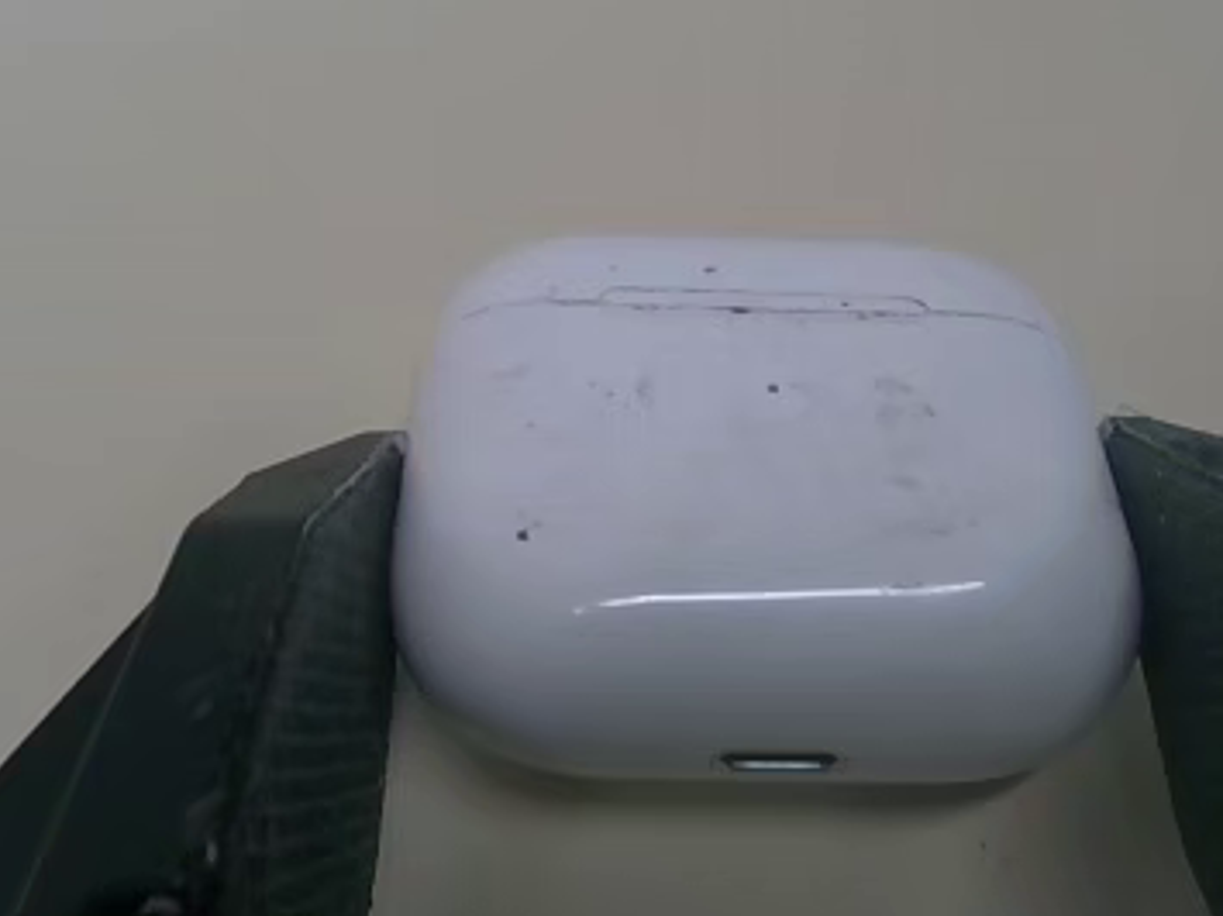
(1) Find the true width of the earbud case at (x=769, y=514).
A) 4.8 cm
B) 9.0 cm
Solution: A
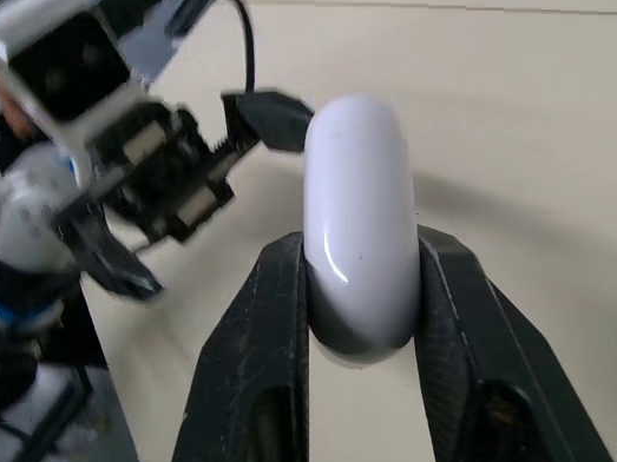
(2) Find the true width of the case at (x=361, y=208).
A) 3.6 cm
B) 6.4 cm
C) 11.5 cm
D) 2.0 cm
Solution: D
